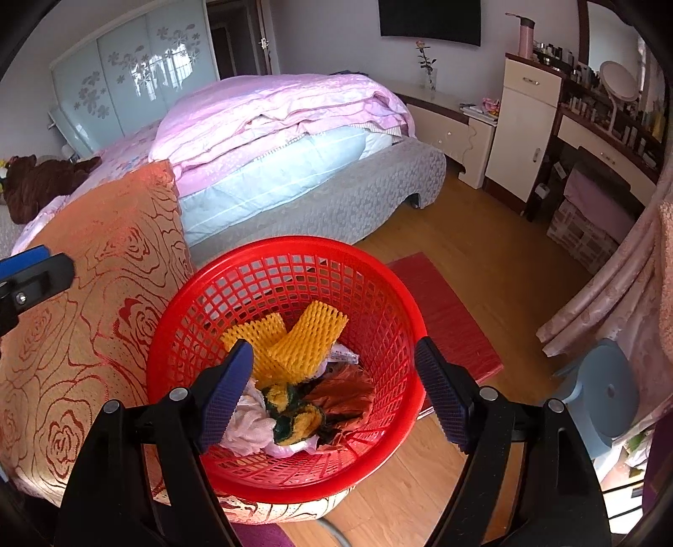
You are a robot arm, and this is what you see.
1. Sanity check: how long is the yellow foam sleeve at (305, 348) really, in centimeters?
~7.7 centimeters.
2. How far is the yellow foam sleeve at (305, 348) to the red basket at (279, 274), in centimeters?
~7.4 centimeters.
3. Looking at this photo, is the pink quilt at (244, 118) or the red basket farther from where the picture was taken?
The pink quilt.
